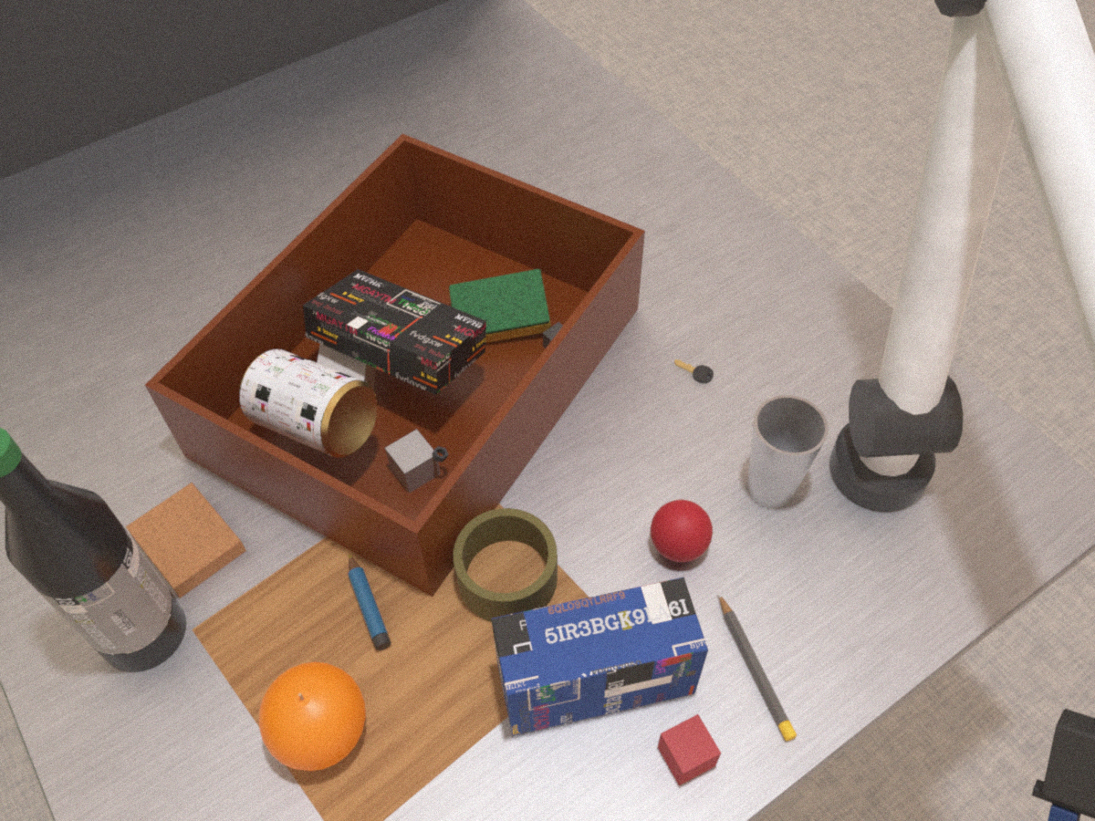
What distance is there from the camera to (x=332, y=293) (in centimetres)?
99.9

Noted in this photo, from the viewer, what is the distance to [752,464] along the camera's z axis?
931 millimetres

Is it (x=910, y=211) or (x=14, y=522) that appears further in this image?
(x=910, y=211)

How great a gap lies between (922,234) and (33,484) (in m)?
0.677

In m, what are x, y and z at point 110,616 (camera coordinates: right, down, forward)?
(-0.344, 0.162, 0.793)

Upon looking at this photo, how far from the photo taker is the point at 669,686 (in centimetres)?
82.9

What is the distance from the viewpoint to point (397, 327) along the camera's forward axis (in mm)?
961

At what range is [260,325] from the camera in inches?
39.81

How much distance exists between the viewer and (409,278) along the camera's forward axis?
114.0cm

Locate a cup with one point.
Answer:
(786, 433)

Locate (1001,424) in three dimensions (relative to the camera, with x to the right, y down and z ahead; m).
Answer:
(0.459, 0.014, 1.018)

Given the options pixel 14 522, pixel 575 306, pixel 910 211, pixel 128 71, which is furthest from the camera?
pixel 910 211

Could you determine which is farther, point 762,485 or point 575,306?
point 575,306

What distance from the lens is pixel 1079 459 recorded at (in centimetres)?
187.0

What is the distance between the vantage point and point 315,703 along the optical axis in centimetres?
78.1

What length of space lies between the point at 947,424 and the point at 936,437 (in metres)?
0.014

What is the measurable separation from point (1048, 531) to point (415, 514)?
0.598 m

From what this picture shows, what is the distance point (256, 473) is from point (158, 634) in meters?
0.162

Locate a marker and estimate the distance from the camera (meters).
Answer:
[368, 606], 0.895 meters
